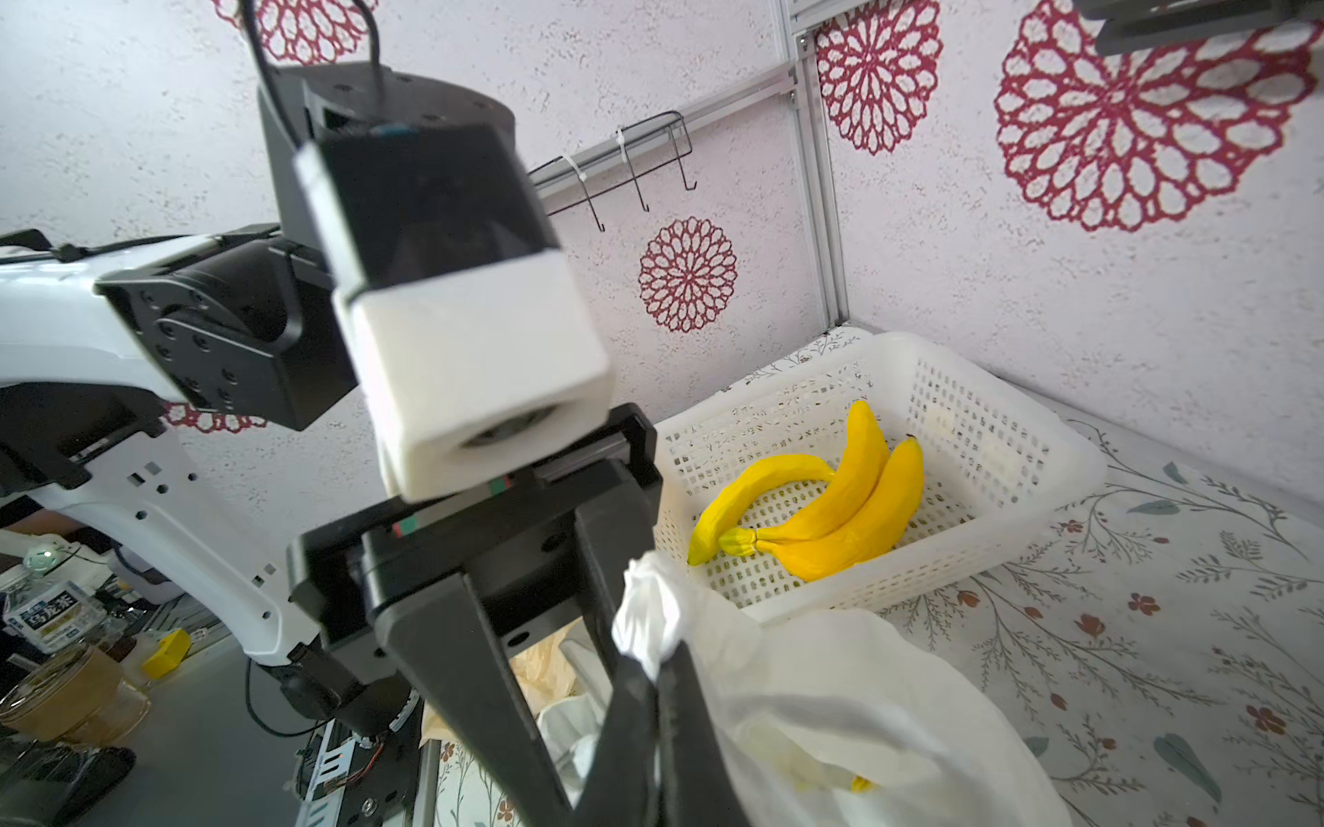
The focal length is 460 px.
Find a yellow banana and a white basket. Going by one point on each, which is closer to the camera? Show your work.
Yellow banana: pixel (774, 472), depth ~ 52.7 cm
White basket: pixel (1009, 463), depth ~ 39.5 cm
Depths: 39.5 < 52.7
Answer: white basket
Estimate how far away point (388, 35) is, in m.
0.521
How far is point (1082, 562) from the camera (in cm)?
37.1
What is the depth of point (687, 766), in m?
0.063
